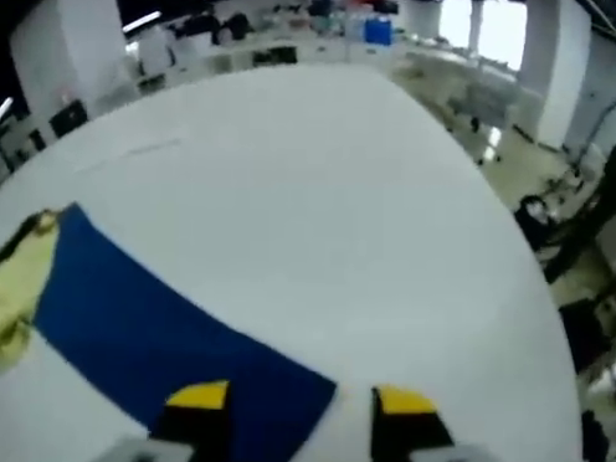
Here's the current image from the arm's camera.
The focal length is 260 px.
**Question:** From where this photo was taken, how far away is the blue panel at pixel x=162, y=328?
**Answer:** About 16.1 centimetres.

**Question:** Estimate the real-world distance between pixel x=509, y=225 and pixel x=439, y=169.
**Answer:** About 11.3 centimetres.

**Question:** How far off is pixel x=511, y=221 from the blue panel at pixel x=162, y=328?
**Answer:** About 35.6 centimetres.

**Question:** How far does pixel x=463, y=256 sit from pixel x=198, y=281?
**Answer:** About 22.7 centimetres.

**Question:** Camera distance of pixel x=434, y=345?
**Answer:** About 14.9 centimetres.

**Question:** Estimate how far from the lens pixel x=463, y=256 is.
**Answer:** About 20.1 centimetres.

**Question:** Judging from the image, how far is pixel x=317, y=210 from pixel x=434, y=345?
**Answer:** About 15.6 centimetres.

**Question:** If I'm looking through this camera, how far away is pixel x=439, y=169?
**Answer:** About 29.6 centimetres.

